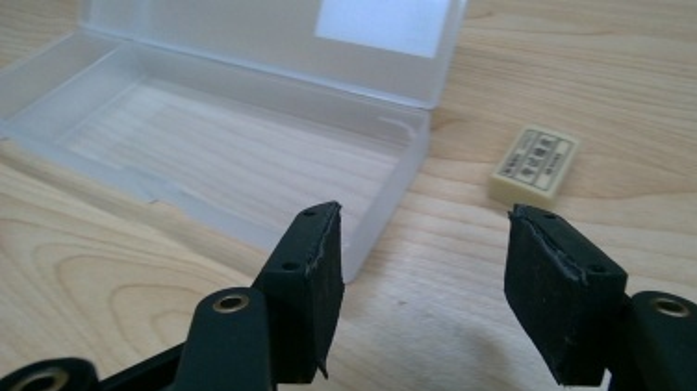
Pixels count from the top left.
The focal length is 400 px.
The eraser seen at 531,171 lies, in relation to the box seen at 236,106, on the right side of it in the image.
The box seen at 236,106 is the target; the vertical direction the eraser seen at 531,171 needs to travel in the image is up.
